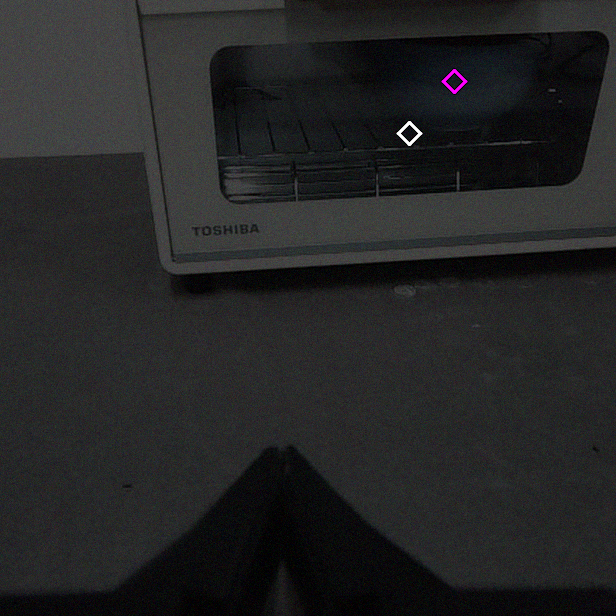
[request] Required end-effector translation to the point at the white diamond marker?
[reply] 7.5 centimeters right, 5.2 centimeters up and 28.8 centimeters forward, relative to the hand.
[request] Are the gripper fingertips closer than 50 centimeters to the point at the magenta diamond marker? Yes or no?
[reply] yes
